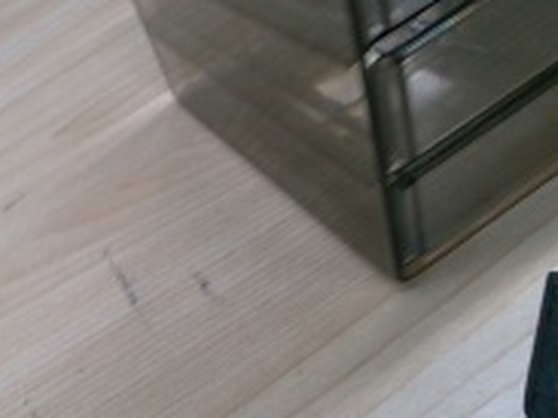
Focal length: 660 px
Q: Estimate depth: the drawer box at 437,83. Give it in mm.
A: 151 millimetres
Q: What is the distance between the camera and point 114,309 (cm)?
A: 20 centimetres
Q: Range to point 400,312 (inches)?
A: 7 inches
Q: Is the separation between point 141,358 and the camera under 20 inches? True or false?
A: true
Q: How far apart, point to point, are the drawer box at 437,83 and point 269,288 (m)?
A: 0.07 metres
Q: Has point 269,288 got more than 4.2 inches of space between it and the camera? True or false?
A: true
